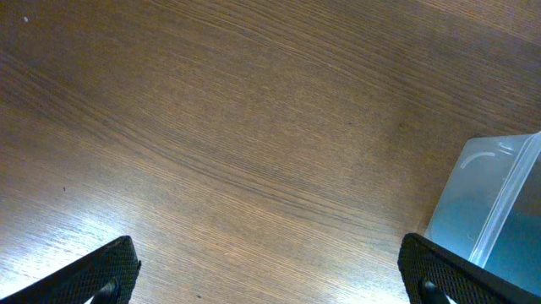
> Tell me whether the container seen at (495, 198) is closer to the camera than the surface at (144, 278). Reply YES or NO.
YES
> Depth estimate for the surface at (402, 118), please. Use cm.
approx. 30.5cm
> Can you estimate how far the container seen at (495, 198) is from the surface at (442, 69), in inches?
approx. 6.2in
